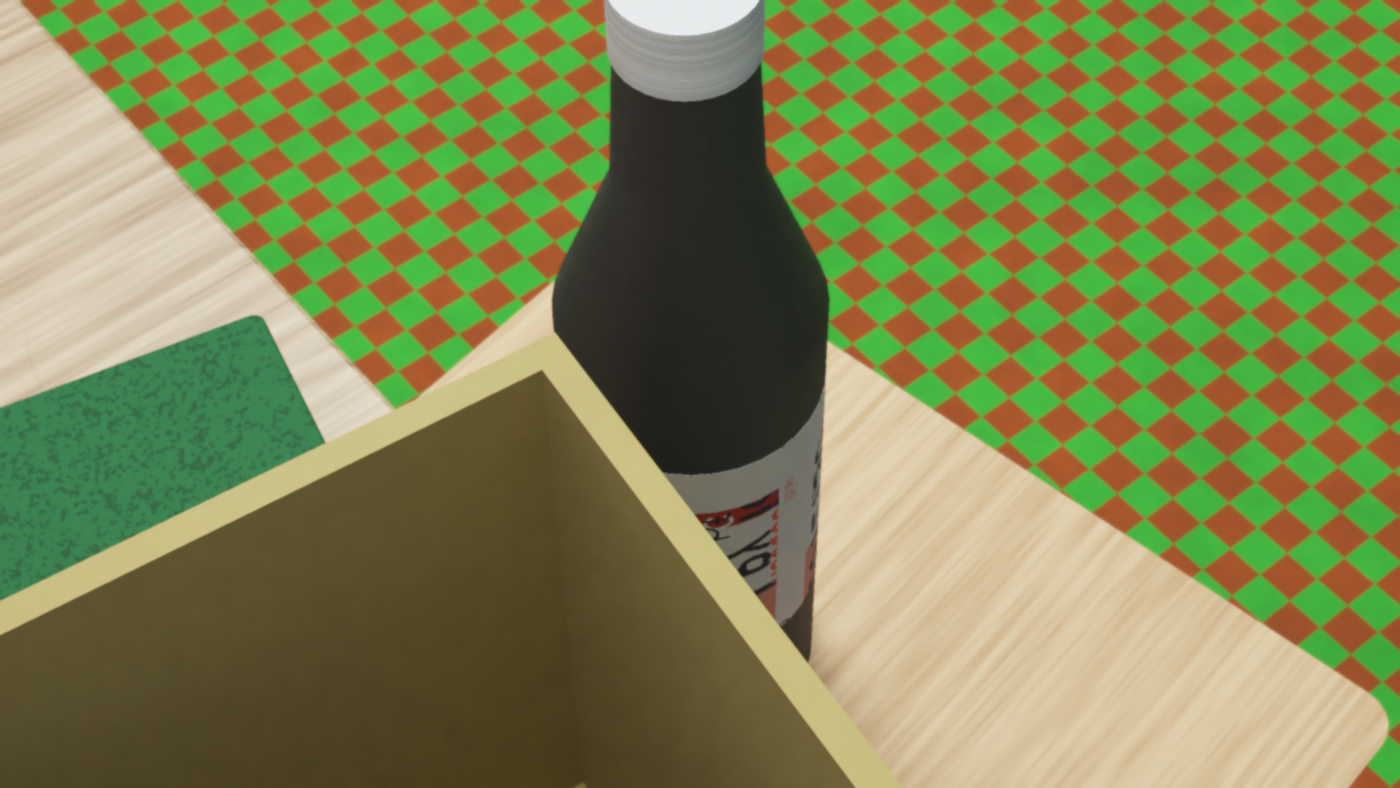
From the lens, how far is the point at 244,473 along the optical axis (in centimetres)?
61.2

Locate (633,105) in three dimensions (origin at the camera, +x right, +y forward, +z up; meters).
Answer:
(-0.013, 0.455, 0.055)

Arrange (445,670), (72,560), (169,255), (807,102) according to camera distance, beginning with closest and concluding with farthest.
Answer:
(445,670) < (72,560) < (169,255) < (807,102)

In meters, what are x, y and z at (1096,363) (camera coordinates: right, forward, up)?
(0.263, 1.594, 0.020)

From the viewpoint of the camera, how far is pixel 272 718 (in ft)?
1.637

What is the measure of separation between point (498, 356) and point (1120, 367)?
0.968 m

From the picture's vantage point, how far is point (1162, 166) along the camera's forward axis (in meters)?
1.701

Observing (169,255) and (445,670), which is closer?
(445,670)

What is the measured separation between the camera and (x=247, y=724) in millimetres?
495

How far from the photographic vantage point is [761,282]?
48.9 centimetres

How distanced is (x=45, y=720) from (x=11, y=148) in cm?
32.4

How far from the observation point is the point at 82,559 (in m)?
0.596

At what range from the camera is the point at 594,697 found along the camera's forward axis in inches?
21.56

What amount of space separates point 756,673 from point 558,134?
1.321 metres

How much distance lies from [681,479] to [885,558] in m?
0.136

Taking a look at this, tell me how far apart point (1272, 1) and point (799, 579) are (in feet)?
4.383

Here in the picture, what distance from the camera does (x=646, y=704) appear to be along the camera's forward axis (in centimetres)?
50.9

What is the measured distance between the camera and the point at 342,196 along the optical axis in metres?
1.691

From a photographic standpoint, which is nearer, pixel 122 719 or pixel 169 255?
pixel 122 719

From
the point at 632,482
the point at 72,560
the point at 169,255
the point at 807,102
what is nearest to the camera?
the point at 632,482

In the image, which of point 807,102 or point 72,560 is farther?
point 807,102

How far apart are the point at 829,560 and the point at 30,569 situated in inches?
8.09

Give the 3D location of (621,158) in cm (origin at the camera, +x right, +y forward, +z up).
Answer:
(-1.5, 47.0, 4.6)
